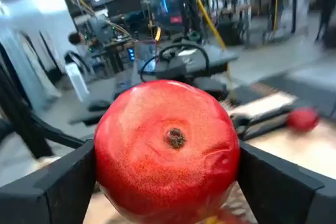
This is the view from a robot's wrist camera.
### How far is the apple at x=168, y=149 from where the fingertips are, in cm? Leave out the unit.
2.3

